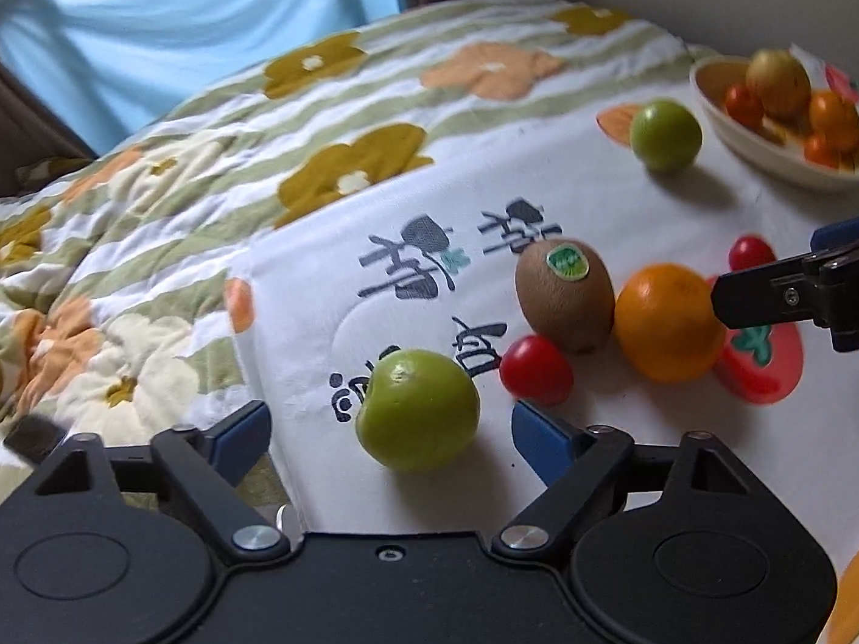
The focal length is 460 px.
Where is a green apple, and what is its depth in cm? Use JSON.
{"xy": [417, 419], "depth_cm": 17.3}
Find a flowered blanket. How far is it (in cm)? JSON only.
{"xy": [86, 301], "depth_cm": 68.4}
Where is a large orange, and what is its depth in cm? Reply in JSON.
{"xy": [671, 333], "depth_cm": 16.7}
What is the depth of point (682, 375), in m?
0.171
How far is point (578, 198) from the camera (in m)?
0.284
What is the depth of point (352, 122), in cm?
77.8
